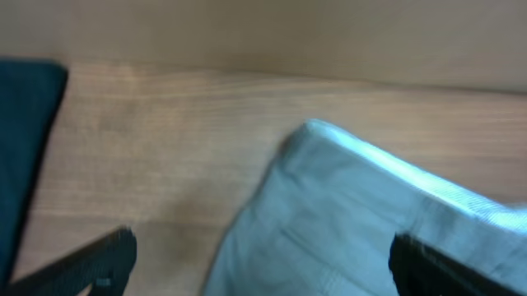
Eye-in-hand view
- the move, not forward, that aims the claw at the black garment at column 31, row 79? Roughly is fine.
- Left: 23 centimeters, up: 2 centimeters.
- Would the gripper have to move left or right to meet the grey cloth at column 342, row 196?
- Right.
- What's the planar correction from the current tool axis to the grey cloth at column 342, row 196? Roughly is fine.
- Right: 8 centimeters, down: 9 centimeters.
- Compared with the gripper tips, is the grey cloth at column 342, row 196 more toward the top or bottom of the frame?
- Top.
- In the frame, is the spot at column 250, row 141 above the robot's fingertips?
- Yes.
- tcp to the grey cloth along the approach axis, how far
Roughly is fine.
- 15 centimeters.
